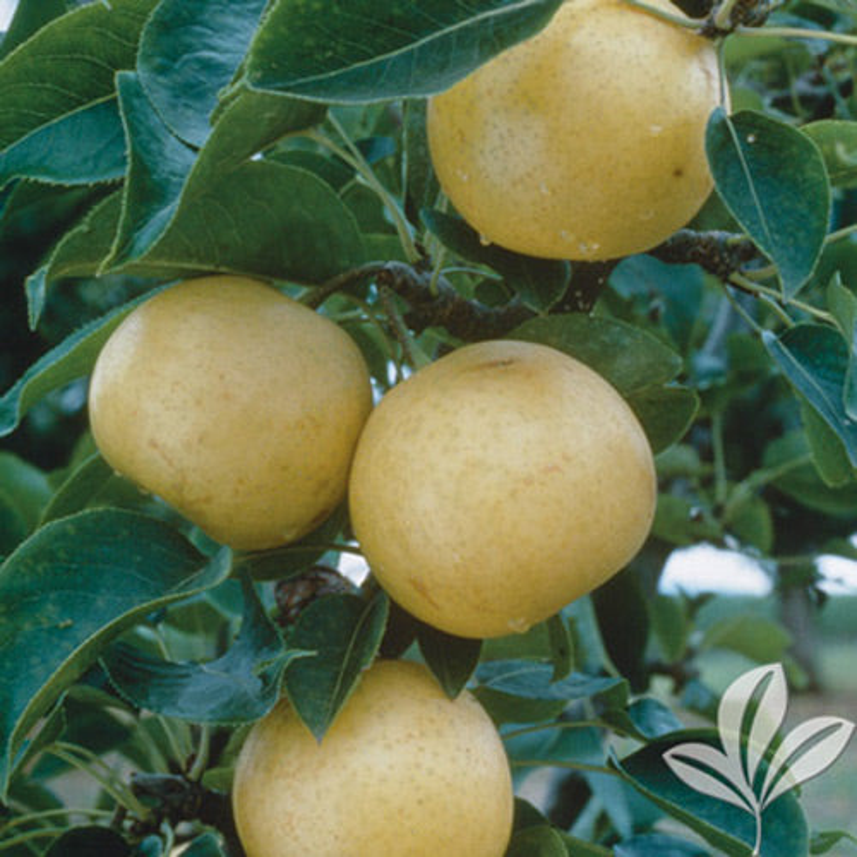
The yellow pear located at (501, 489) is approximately 7 cm in width.
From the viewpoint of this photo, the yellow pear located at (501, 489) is 41 cm away.
